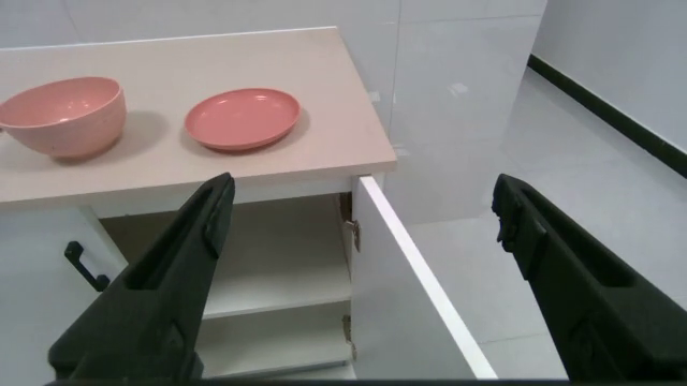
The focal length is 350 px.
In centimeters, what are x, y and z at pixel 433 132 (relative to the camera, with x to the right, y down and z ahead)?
(31.8, -21.4, 119.7)

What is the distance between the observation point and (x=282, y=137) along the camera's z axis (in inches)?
19.71

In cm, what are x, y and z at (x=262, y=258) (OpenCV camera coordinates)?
(-17.3, 14.3, 78.3)

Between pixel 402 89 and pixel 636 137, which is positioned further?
pixel 636 137

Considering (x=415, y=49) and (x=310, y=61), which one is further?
(x=415, y=49)

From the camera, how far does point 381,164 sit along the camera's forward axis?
0.450 metres

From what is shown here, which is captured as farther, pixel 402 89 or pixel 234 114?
pixel 402 89

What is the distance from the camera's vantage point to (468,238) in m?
1.299

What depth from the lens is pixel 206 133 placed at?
20.19 inches

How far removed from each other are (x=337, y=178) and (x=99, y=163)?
319mm

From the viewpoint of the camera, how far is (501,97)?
1.128 meters

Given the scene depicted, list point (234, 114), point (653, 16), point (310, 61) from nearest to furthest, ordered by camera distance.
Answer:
point (234, 114)
point (310, 61)
point (653, 16)

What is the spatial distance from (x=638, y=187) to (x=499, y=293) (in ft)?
2.909

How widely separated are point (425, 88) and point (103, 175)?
893mm

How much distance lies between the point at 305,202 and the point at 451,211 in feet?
2.555

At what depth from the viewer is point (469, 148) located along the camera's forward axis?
1272 mm

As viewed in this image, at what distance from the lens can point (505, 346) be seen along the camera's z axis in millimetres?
1007

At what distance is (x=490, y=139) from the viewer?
1256 mm

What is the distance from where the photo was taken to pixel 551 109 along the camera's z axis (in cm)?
186.4

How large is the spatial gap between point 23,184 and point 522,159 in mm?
1715

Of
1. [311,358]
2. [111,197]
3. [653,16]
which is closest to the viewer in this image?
[111,197]

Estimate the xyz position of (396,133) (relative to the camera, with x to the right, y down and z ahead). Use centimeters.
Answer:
(19.0, -20.6, 117.8)

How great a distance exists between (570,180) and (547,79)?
862 mm
